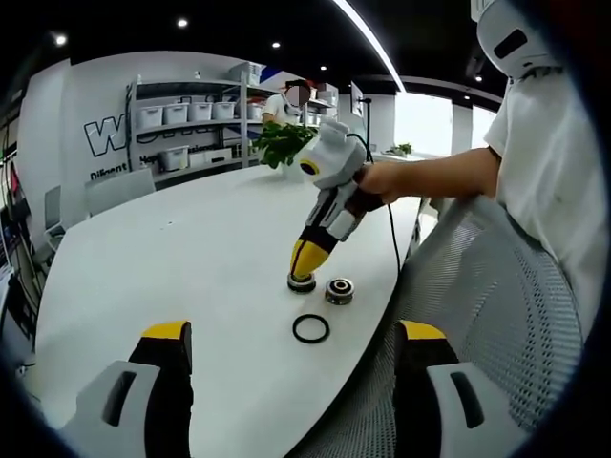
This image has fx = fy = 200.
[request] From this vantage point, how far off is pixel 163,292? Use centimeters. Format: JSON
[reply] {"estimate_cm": 27.1}
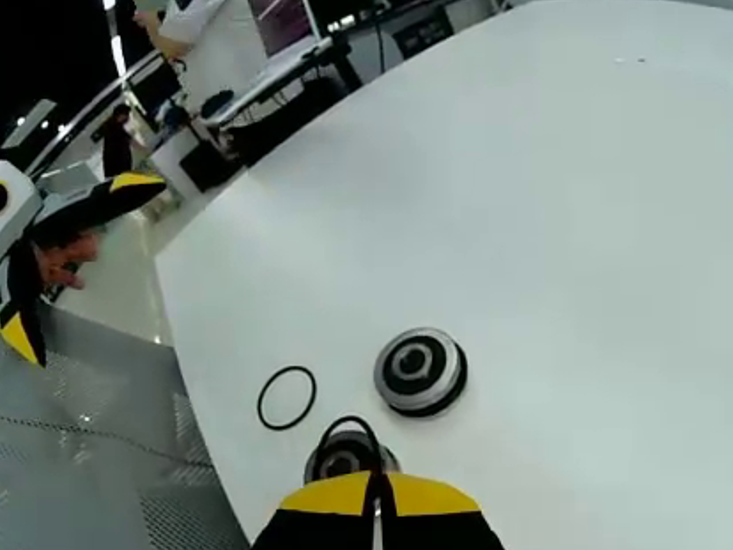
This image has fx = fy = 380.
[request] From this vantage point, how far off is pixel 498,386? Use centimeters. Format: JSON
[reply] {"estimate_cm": 15.6}
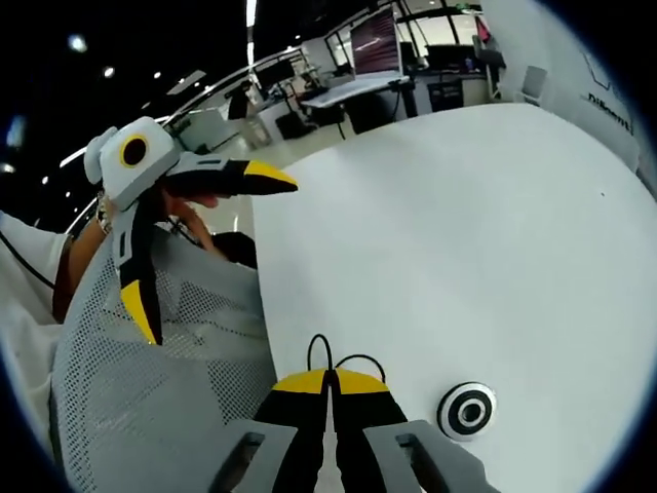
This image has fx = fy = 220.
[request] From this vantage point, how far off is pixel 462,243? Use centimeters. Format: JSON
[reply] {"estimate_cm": 19.0}
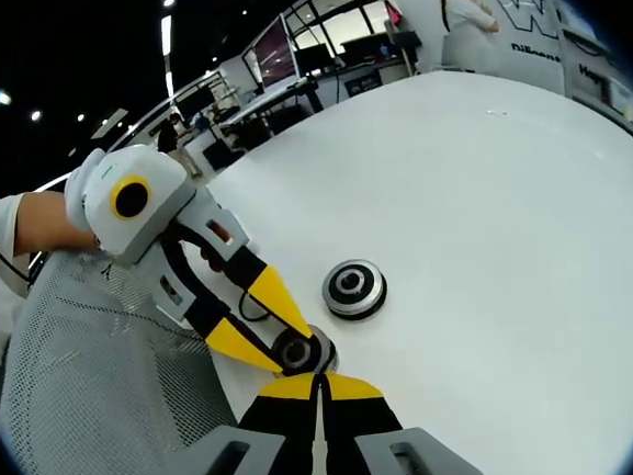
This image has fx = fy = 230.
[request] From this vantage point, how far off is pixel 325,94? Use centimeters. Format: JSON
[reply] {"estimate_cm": 184.7}
